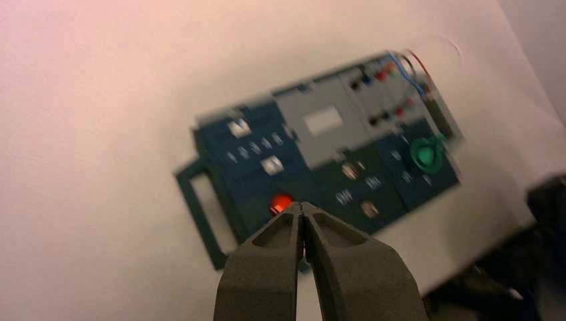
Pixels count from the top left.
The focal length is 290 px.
<question>does the spot at pixel 384,159 sit further than 20 inches away from the lens
Return JSON.</question>
<answer>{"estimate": false}</answer>
<question>Give me the range from the camera to the spot at pixel 397,205. (in inches) Return JSON.</question>
<answer>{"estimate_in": 14.8}</answer>
<question>If I'm looking through this camera, how far away is the spot at pixel 212,80? (in inches) Return JSON.</question>
<answer>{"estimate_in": 17.6}</answer>
<question>Judging from the image, how far is the spot at pixel 87,76 from the spot at pixel 240,229? (in inches) Return JSON.</question>
<answer>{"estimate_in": 12.4}</answer>
<question>What depth would a depth sensor at the camera report for the spot at pixel 240,229? (in inches) Return JSON.</question>
<answer>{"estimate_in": 12.8}</answer>
<question>what depth is the spot at pixel 422,148 at
(in inches) Return JSON.</question>
<answer>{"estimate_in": 15.1}</answer>
<question>Is the camera more than 30 inches away from the spot at pixel 51,80? Return JSON.</question>
<answer>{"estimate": false}</answer>
